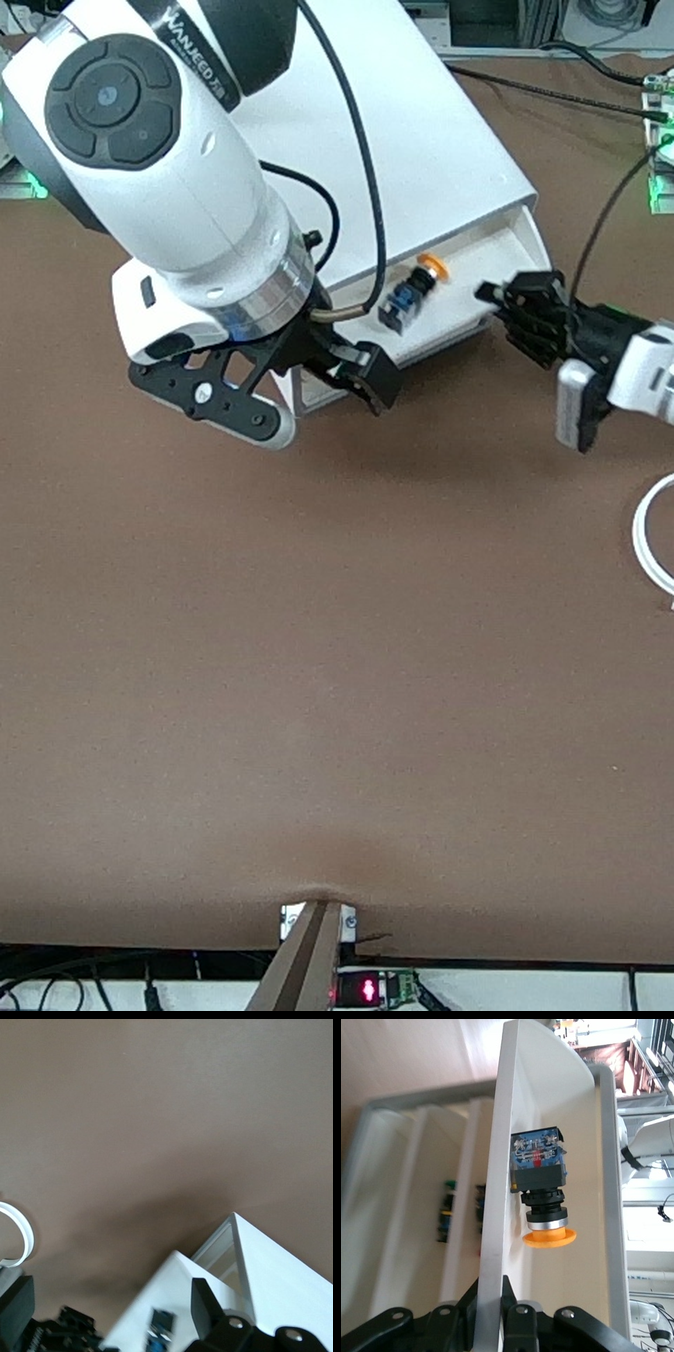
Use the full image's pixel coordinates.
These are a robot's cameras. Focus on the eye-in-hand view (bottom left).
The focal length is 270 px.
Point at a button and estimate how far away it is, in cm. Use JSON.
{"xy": [159, 1328], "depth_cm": 29.6}
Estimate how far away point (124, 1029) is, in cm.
43.6
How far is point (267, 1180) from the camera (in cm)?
45.3
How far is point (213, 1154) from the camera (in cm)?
46.1
